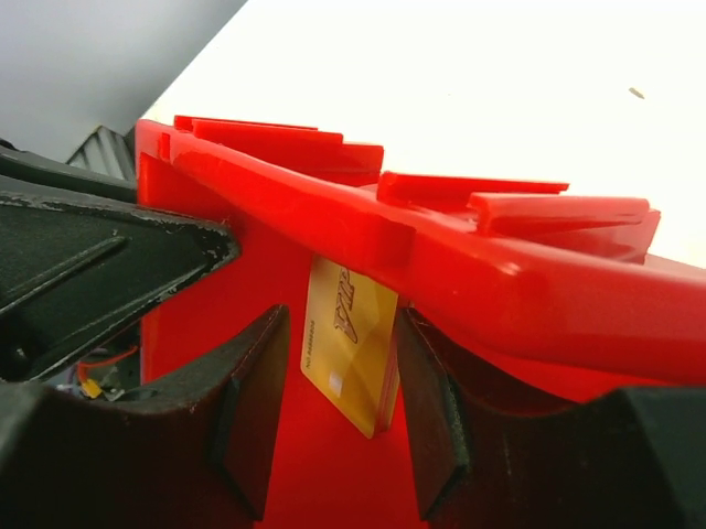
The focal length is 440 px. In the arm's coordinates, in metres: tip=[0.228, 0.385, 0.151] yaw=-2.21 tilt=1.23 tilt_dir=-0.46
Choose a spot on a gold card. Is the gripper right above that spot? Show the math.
Gold card: pixel (349, 355)
Going straight down, the gripper lands at: (361, 324)
Offset right in the image: about -0.011 m
Offset up in the image: about -0.011 m
Image right, in the arm's axes = (cos(yaw), sin(yaw)) = (cos(-2.21), sin(-2.21)) = (-0.597, -0.803)
Image up, in the arm's axes = (-sin(yaw), cos(yaw)) = (0.803, -0.597)
Move = offset right * image right + offset up * image up = -0.011 * (-0.597, -0.803) + (-0.011) * (0.803, -0.597) = (-0.002, 0.015) m
Target = tip + move = (0.228, 0.385) + (-0.002, 0.015) = (0.226, 0.400) m
Length of the move = sqrt((-0.002)^2 + 0.015^2) = 0.015 m
Lined up (within 0.02 m)? 0.015 < 0.02, so yes
